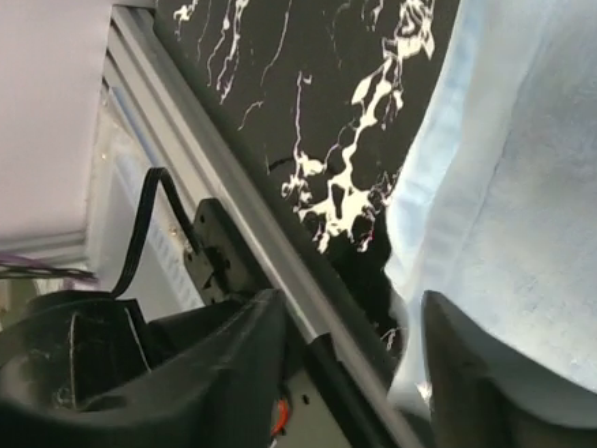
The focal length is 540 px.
Going by the picture, should the light blue towel at column 590, row 195 be shifted right or left to make it more off-centre?
(1) right
(2) left

(1)

If this photo were flipped horizontally, which side would the light blue towel at column 590, row 195 be on, left or right?
(1) right
(2) left

(2)

